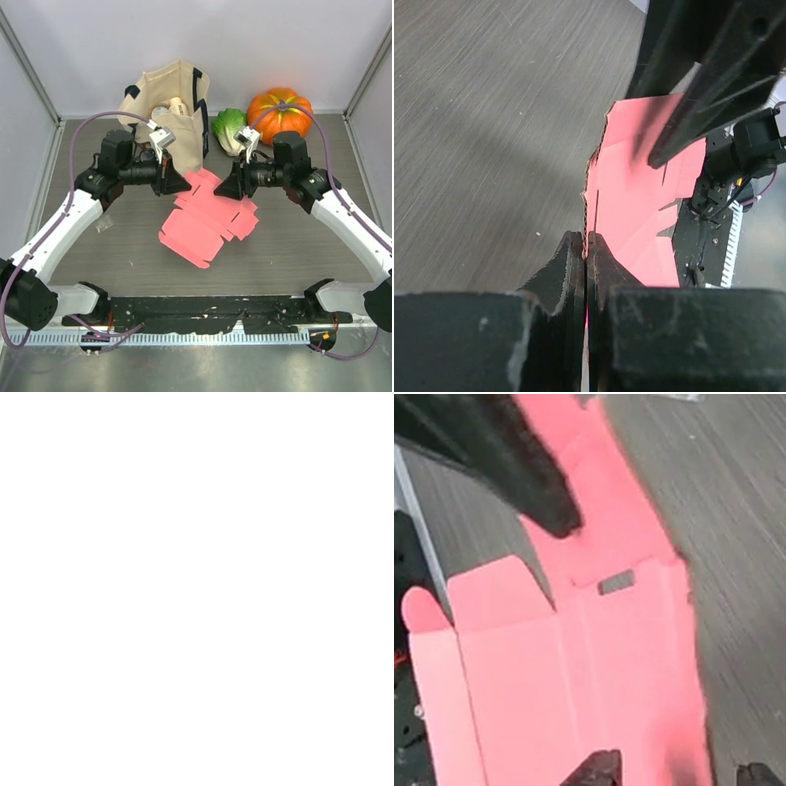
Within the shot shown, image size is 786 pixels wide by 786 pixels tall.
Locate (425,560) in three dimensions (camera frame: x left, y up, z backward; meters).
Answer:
(0.127, 0.021, -0.615)

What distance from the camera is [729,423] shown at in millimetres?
491

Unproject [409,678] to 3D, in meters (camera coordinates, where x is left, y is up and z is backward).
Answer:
(0.131, -0.067, -0.568)

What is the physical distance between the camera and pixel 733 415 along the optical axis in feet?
1.62

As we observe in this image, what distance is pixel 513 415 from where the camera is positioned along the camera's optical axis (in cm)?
16.3

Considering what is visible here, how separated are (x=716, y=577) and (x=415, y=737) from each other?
24.8cm

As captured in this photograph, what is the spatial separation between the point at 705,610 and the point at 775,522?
0.07m

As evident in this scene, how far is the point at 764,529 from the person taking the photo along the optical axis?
1.470ft

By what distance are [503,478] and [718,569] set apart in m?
0.30

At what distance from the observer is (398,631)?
568mm

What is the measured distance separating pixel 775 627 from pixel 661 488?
0.444 feet

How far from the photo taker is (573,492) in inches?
6.80

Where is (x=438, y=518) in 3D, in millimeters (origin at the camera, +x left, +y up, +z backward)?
(118, 55, -627)

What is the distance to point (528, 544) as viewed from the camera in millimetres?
557

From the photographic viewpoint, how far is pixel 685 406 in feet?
1.70

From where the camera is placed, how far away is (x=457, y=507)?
618mm

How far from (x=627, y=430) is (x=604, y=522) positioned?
379 millimetres
